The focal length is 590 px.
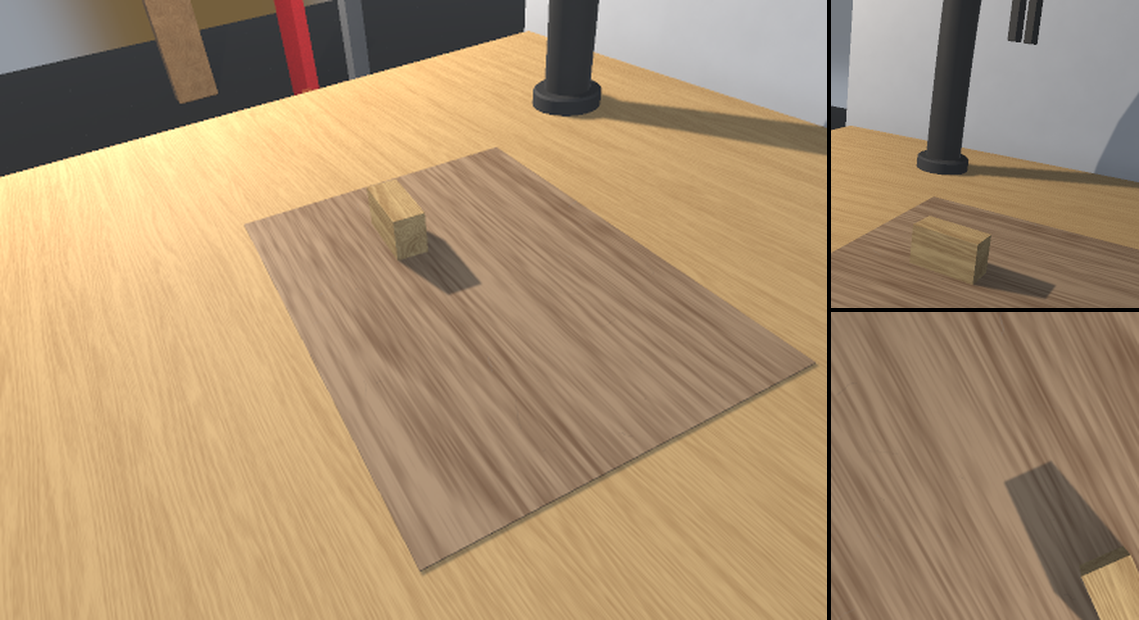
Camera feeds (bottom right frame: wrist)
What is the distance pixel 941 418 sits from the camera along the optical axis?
38.6 centimetres

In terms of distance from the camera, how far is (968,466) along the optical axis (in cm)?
38.4

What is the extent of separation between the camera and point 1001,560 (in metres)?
0.381

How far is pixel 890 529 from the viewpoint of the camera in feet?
1.280

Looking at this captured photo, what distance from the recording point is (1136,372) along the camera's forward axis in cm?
37.1

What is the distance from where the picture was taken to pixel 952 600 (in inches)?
15.14

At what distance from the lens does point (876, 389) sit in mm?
392
